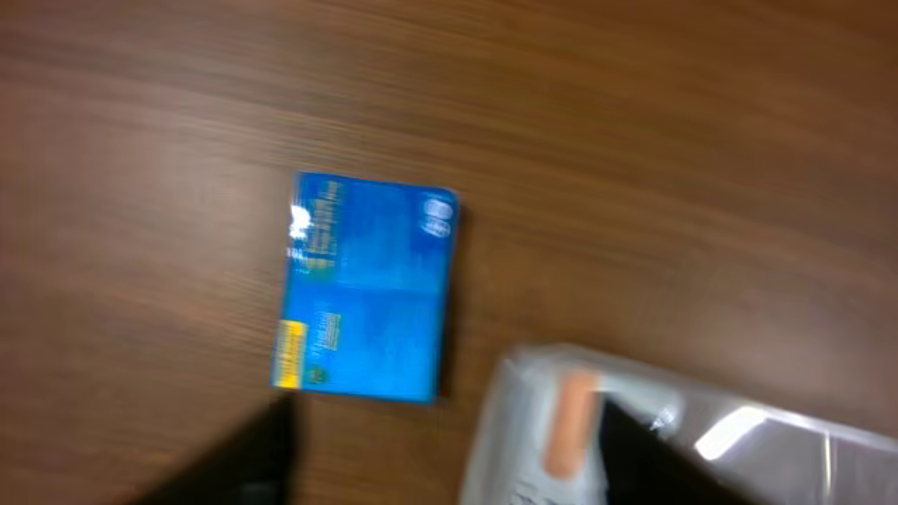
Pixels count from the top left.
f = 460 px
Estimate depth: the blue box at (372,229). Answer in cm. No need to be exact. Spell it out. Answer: Twenty-three centimetres.
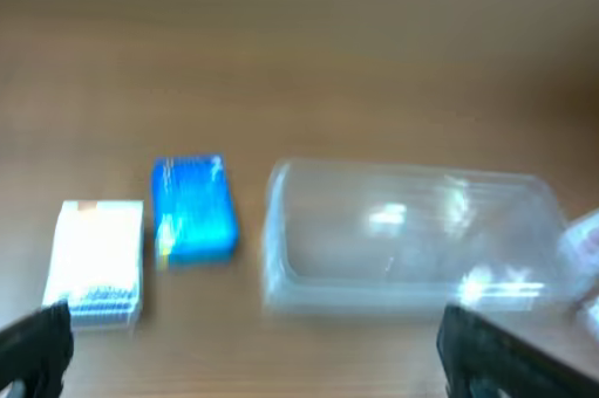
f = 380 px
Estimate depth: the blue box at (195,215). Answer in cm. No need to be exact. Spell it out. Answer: Forty-one centimetres.
